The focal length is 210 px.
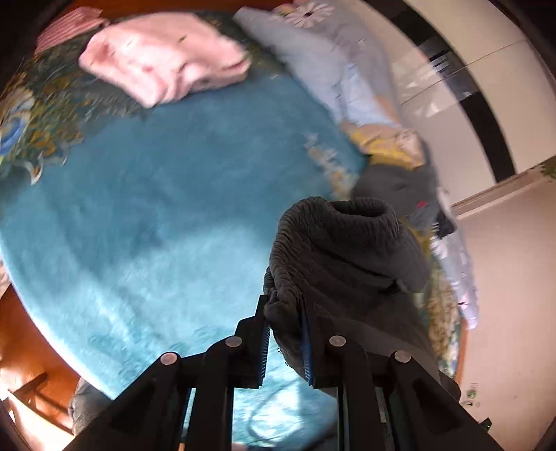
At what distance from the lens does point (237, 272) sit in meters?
0.227

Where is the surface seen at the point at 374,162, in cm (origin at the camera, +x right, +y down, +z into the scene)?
(22.2, -19.1, 44.9)

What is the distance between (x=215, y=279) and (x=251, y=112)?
30.1 centimetres

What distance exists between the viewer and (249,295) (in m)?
0.226

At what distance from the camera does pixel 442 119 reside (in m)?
1.126

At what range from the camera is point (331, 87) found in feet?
1.554

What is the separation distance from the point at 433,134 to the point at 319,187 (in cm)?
168.0

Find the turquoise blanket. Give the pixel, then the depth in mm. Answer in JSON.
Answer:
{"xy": [167, 222], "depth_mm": 196}

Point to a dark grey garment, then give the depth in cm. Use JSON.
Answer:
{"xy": [334, 250], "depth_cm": 15.6}

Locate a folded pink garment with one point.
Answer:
(163, 59)

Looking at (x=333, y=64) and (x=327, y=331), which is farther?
(x=333, y=64)

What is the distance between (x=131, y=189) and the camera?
0.590 feet

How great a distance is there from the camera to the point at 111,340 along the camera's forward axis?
0.130 m

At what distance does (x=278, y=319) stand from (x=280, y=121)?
1.291 feet

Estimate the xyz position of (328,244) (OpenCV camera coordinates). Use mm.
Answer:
(36, 1, 156)

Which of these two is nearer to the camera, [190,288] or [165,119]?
[190,288]

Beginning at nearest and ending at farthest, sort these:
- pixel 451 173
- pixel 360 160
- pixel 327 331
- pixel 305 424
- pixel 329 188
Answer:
pixel 327 331, pixel 305 424, pixel 329 188, pixel 360 160, pixel 451 173

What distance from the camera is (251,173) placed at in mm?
286

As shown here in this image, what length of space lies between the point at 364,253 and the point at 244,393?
7.33 inches

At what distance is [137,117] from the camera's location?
0.200m
